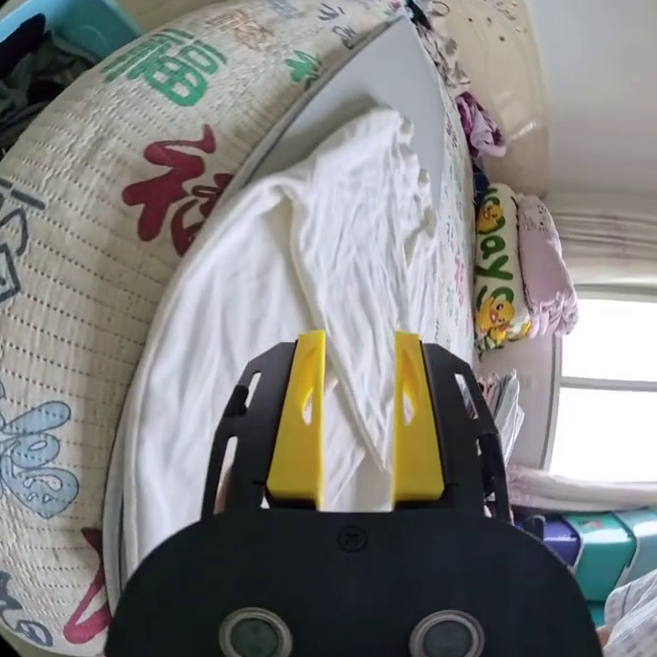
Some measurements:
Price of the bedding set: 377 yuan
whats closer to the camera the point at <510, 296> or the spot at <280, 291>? The spot at <280, 291>.
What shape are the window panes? Rectangular
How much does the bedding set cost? 377 yuan
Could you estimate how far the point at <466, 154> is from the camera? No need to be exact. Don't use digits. One hundred fifteen centimetres.
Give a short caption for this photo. Gripper over white clothing on a bed
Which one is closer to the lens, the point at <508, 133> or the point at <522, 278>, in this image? The point at <522, 278>.
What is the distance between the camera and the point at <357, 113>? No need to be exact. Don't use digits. Twenty-eight centimetres.
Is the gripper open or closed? Open
